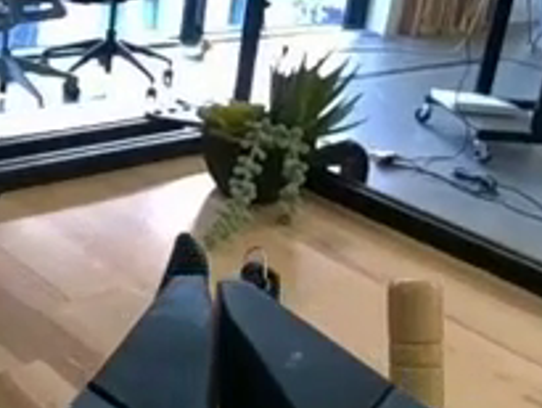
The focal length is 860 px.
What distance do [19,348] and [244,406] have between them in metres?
0.44

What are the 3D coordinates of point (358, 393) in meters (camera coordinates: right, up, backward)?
(0.007, -0.016, -0.075)

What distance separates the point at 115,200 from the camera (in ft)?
2.40

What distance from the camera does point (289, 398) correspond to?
0.07 m

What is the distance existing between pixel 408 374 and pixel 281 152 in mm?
460

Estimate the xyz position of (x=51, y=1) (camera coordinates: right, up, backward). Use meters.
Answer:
(-0.911, 0.840, -3.424)

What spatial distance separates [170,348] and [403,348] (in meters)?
0.21

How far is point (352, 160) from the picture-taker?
2.810 ft

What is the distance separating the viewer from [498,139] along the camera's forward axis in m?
3.93

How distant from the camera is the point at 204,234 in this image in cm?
68.9

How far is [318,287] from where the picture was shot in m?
0.64

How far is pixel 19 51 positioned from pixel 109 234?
10.408 feet

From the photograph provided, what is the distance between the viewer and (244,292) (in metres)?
0.10

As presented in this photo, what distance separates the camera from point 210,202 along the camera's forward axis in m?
0.76

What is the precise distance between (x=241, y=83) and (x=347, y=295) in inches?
138.65

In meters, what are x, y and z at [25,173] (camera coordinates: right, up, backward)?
(-0.214, 0.026, -0.721)

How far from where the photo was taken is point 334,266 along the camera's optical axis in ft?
2.23
